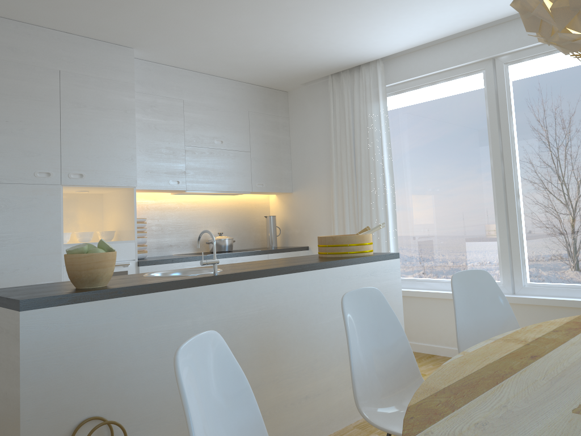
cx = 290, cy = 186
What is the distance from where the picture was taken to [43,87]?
11.9 ft

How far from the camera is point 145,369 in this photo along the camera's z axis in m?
2.05

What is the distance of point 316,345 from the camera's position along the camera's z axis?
2784mm

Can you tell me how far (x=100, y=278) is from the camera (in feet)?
6.70

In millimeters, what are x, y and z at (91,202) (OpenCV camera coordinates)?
(-1740, 140, 4380)

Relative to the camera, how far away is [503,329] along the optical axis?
247 centimetres

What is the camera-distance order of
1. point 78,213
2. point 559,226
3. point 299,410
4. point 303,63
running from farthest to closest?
point 303,63
point 78,213
point 559,226
point 299,410

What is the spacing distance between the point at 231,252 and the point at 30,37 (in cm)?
245

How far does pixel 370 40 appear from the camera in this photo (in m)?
4.26

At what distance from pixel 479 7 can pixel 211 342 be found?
3350mm

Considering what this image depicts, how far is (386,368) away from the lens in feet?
6.41

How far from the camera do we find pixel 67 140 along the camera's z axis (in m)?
3.71

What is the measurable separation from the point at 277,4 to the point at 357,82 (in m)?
1.67

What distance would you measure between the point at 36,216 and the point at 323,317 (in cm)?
214

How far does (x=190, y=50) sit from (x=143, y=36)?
0.48 metres

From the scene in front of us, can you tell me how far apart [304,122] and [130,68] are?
2051 millimetres

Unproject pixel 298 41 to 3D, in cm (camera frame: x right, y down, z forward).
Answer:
(6, -121, 419)

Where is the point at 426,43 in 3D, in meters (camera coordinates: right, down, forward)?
(1.22, -1.27, 4.48)

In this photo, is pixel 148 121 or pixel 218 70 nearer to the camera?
pixel 148 121

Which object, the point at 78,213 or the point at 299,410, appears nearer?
the point at 299,410

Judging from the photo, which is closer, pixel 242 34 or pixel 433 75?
pixel 242 34

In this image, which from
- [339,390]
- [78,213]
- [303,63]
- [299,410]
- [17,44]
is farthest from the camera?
[303,63]

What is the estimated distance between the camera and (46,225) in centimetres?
355
